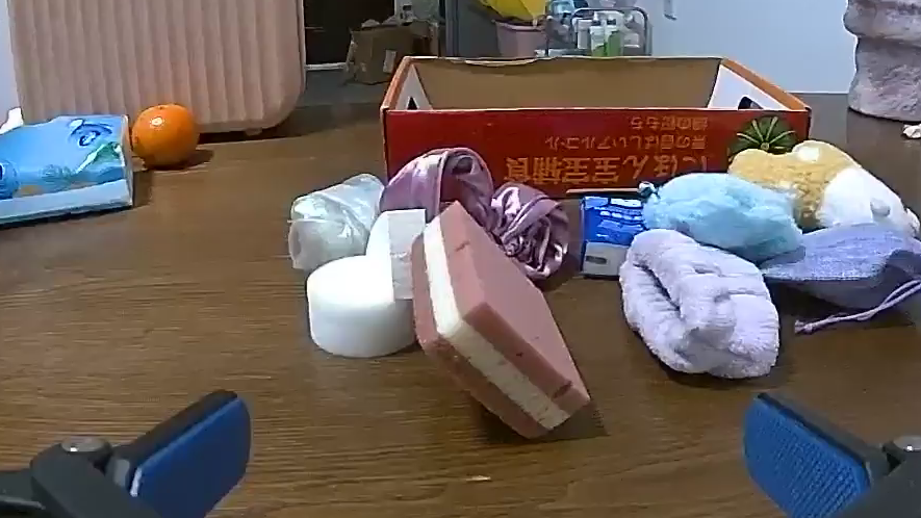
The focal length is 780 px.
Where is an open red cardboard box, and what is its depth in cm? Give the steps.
Position in the image: (588, 147)
Edges: (381, 127), (811, 127)
Size in the image = 811 - 381 = 430 px
Actual size ~ 33.0 cm
Depth = focal length * actual size / size in the image = 780 * 33.0 / 430 = 59.9 cm
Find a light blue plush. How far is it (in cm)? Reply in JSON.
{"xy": [723, 216], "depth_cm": 39.6}
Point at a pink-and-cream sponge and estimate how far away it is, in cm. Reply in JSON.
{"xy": [500, 329], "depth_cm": 29.3}
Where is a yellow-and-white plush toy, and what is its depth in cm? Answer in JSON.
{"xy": [827, 183], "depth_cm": 49.9}
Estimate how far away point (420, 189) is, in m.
0.414
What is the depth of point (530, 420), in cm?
31.3
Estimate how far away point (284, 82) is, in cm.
73.8
